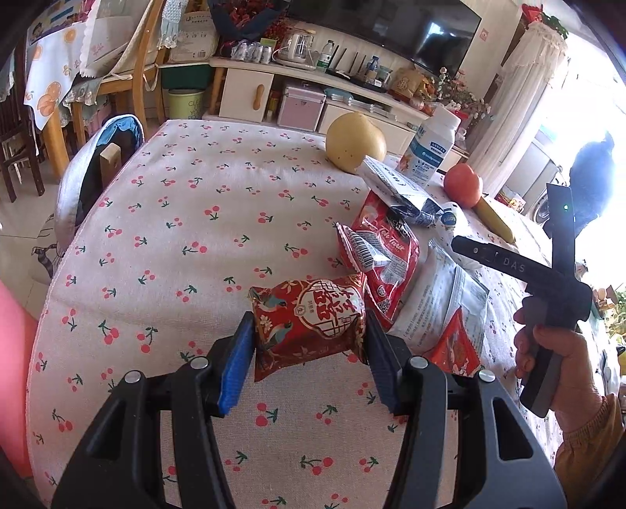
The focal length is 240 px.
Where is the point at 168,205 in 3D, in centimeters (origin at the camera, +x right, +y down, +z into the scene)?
(-12.2, -4.4, 17.9)

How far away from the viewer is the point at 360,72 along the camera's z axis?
116.5 centimetres

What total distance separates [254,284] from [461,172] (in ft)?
1.24

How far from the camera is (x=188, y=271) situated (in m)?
0.15

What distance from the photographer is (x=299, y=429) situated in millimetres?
106

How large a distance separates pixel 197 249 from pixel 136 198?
0.302 ft

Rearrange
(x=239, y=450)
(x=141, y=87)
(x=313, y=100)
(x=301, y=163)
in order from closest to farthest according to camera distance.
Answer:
(x=239, y=450), (x=301, y=163), (x=141, y=87), (x=313, y=100)

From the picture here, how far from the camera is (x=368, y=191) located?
11.11 inches

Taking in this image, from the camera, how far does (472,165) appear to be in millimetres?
1400

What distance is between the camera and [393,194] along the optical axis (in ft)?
0.59

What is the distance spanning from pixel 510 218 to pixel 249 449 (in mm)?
693

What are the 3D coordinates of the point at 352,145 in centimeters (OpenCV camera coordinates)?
(5.1, -13.1, 25.9)

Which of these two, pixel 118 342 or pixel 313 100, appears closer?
pixel 118 342

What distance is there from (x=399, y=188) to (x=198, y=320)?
17.7 cm

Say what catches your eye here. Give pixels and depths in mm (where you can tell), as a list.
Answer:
- cherry-print tablecloth (187,219): 176 mm
- red snack packet (313,301): 109 mm
- pink bin (12,352)
- small red packet (454,345): 128 mm
- jacket (98,172)

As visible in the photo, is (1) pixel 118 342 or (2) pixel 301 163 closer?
(1) pixel 118 342

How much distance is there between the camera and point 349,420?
4.54 inches

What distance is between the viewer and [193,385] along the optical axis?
6.2 cm
